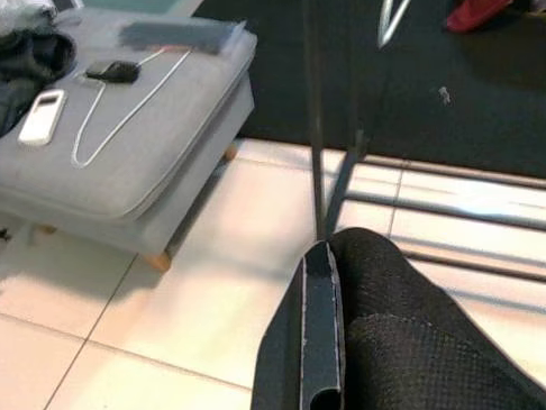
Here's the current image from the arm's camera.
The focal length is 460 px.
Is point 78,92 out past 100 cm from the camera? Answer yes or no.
No.
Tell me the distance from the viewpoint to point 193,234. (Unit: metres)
The camera is 1.065 m from point 193,234.
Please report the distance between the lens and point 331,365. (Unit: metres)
Roughly 0.067 m.
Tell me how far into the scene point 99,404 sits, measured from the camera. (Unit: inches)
The camera is 33.6 in from point 99,404.
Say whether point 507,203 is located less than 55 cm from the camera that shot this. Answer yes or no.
No.
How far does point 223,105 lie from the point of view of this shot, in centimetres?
That's 90.0 cm.
